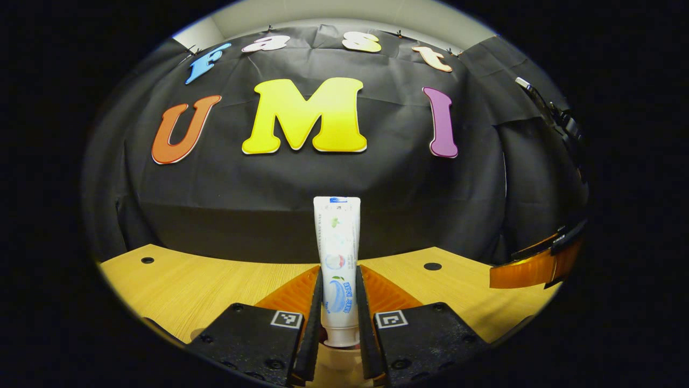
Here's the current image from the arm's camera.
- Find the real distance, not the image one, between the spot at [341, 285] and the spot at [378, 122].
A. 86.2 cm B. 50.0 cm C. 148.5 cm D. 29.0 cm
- B
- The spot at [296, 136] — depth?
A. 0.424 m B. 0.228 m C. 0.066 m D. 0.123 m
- A
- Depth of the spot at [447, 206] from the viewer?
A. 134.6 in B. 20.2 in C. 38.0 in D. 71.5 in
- B
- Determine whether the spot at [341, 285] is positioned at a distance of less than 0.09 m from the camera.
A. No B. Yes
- A
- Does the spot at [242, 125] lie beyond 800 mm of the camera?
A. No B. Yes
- A
